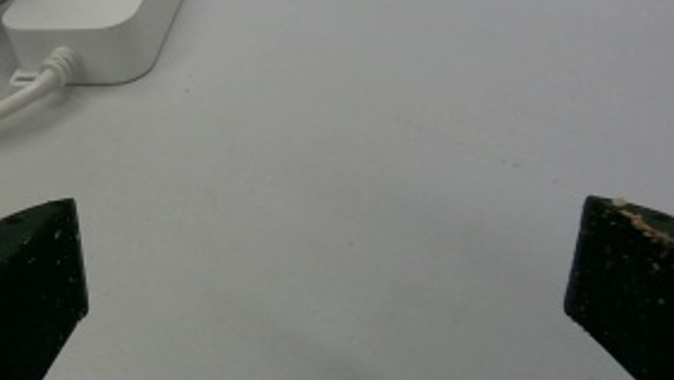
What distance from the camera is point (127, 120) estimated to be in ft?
0.731

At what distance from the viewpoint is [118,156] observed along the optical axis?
0.680 feet

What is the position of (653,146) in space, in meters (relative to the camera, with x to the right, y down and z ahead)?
(0.124, -0.017, 0.221)

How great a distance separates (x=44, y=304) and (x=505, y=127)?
0.195 metres

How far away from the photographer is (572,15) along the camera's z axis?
28.7 centimetres

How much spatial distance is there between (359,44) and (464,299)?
0.148 m

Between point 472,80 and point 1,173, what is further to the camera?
point 472,80

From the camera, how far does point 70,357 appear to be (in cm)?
14.9

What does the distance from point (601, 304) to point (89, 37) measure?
218 millimetres

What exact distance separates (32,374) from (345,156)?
155 mm

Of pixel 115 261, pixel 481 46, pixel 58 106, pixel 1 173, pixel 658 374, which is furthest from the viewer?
pixel 481 46

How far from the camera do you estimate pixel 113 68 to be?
23.2 cm

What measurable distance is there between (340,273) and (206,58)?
0.141 metres

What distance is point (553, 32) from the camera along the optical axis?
0.907 feet

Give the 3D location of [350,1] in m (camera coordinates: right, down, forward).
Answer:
(0.007, -0.107, 0.296)

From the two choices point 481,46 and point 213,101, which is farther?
point 481,46

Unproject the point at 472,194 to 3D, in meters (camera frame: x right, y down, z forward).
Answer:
(0.049, 0.002, 0.200)

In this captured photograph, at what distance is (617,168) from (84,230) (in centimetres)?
20.2

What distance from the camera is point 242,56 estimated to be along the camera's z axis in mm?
257

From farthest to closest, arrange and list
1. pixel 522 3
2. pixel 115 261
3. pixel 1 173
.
pixel 522 3 → pixel 1 173 → pixel 115 261

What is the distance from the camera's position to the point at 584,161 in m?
0.214

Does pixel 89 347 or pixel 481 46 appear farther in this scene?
pixel 481 46

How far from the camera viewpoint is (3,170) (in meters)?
0.200
